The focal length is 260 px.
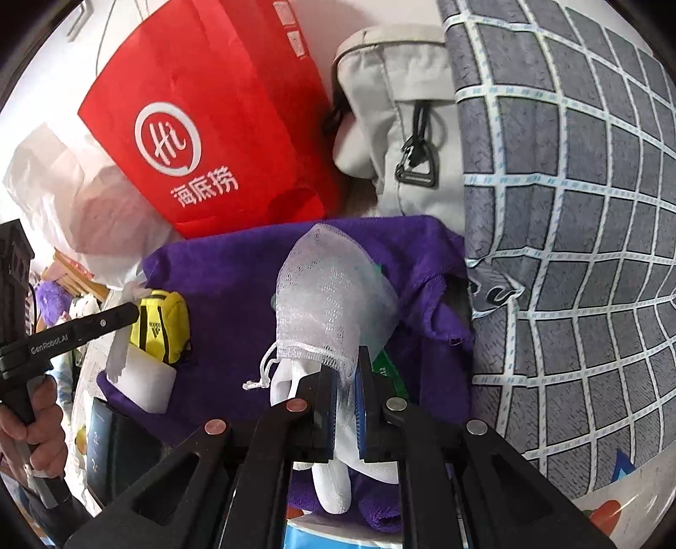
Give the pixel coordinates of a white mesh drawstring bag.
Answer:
(330, 296)

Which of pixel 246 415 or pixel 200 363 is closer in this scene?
pixel 246 415

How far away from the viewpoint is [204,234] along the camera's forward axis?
0.288 metres

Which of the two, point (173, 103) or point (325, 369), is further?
point (173, 103)

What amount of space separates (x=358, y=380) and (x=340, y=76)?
0.195m

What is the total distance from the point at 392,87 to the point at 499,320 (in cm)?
16.3

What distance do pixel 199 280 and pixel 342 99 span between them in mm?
247

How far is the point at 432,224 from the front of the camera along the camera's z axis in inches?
7.04

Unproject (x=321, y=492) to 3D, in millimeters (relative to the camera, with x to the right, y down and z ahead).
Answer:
(-11, 102, 100)

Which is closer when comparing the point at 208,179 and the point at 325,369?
the point at 325,369

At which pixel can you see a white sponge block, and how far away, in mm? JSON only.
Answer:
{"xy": [146, 380], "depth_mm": 174}

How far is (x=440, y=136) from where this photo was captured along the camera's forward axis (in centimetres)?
14.5

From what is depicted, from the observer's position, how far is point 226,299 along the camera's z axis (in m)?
0.246

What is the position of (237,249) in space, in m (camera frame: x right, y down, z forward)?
(-0.109, -0.039, 0.251)

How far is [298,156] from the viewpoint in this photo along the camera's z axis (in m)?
0.190

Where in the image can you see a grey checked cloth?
(571, 254)

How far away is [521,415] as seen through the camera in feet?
0.330

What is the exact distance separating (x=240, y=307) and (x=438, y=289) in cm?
17.8

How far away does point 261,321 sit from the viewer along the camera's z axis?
21.8 cm

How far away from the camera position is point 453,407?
0.388 feet

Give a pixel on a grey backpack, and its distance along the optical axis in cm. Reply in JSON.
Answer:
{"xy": [406, 127], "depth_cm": 15.6}

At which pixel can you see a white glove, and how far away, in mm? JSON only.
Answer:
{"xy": [334, 477], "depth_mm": 102}
